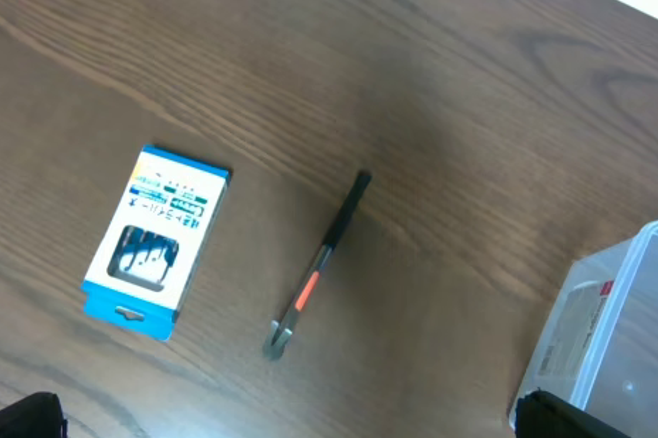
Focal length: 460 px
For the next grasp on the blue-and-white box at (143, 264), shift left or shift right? Left, that's it.
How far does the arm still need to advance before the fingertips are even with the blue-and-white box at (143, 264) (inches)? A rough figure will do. That'd be 10 inches.
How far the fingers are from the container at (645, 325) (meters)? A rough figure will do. Approximately 0.44 meters.
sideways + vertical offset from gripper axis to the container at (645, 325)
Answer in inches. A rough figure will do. The gripper should go 12 inches to the right and 7 inches down.
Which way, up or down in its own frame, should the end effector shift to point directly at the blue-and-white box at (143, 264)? Move down.
